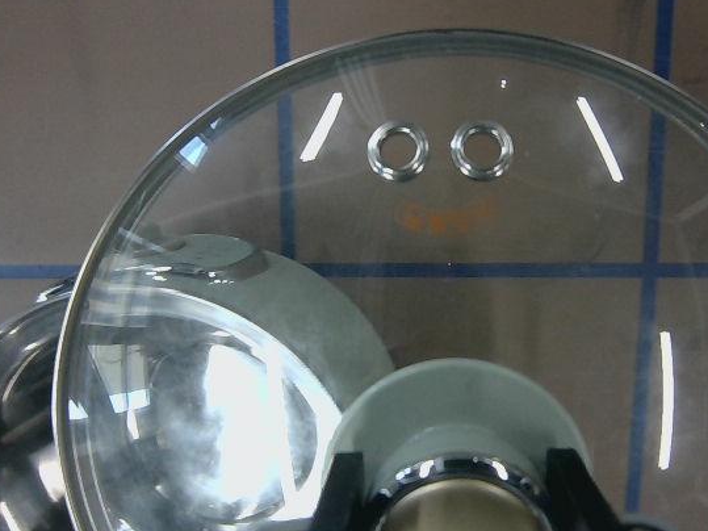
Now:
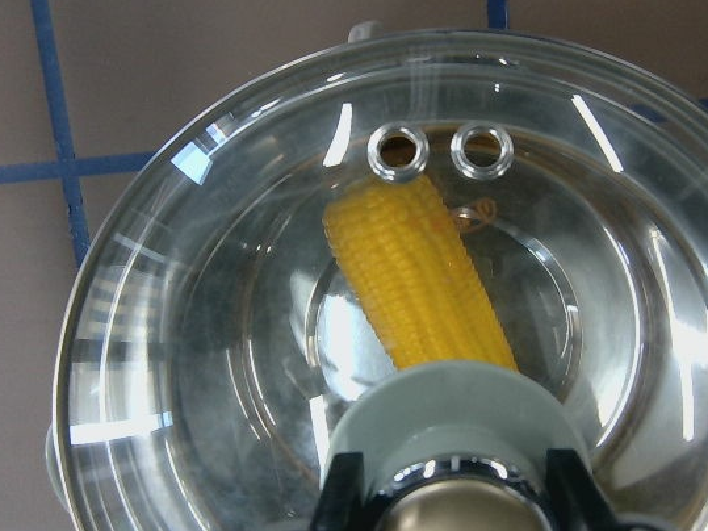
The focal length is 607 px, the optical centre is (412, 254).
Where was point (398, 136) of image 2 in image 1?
moved
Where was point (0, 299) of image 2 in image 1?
out of view
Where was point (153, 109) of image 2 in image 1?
[62, 238]
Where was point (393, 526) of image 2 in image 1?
moved
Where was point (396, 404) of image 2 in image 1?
moved
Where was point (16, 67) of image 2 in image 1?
out of view
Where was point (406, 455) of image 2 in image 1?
moved
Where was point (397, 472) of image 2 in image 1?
moved
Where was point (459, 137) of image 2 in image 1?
moved
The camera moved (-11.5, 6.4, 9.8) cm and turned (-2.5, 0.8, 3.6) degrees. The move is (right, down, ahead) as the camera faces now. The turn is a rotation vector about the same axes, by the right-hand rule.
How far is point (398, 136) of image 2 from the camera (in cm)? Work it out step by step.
In image 1: it moved, so can't triangulate
Depth ~ 20.4 cm
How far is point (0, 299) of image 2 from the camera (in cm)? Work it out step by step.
In image 1: out of view, so can't triangulate
Depth ~ 35.3 cm
